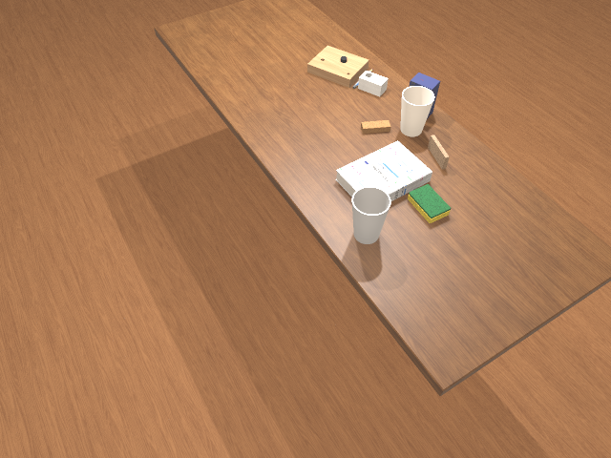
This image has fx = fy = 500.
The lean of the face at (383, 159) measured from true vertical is 90 deg.
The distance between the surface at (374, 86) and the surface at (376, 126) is 156 mm.
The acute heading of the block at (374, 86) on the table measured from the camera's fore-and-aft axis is 56 deg.
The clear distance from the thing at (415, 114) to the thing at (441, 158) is 43 mm.
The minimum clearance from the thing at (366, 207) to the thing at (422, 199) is 108 mm.
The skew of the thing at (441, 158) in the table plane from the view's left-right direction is 74 deg.
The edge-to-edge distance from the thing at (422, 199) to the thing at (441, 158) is 85 mm.
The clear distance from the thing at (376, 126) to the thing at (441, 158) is 108 mm.
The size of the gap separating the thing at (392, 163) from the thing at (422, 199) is 14 mm.
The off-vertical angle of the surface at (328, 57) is 89 deg.
